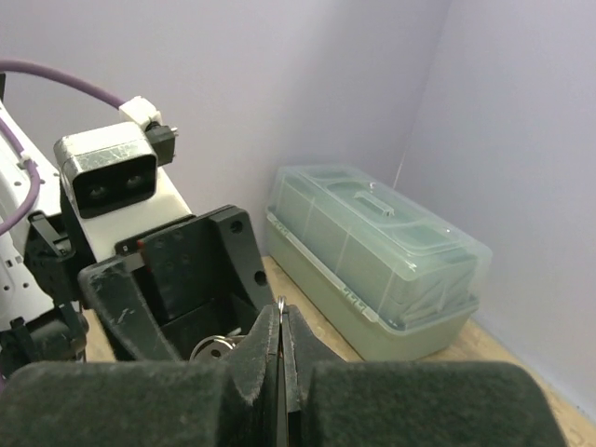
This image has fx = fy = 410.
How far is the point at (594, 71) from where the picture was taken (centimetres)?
64.7 centimetres
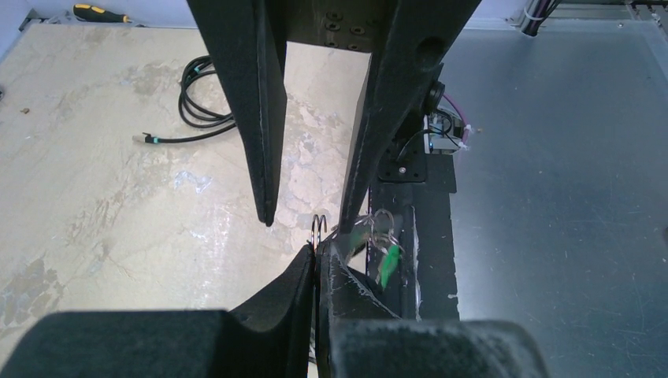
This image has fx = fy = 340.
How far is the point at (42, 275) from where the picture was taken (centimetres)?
43.8 centimetres
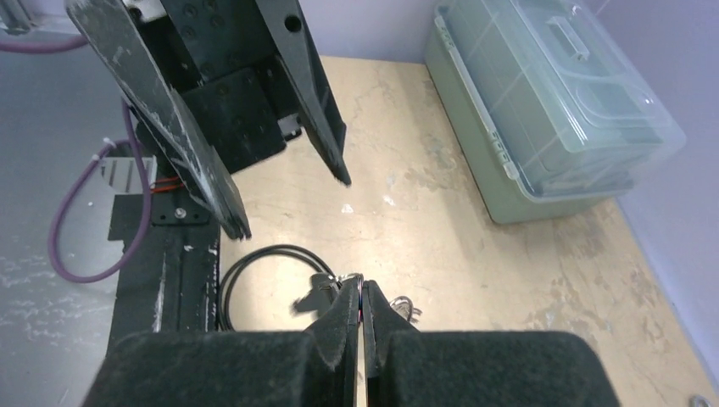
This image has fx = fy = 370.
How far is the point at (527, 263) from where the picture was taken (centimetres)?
58.3 centimetres
